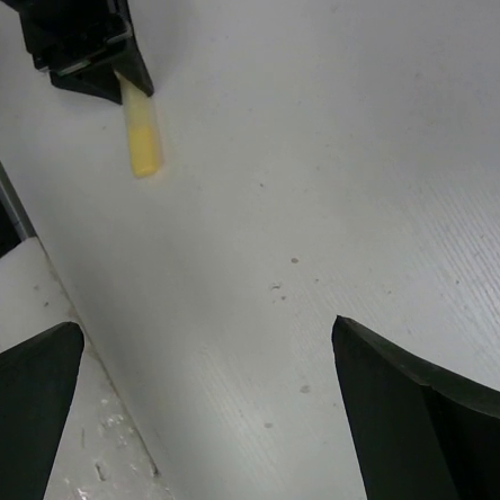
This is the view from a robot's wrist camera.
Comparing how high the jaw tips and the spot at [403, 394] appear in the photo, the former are higher.
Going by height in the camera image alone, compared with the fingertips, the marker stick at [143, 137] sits higher.
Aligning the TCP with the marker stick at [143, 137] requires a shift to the left.
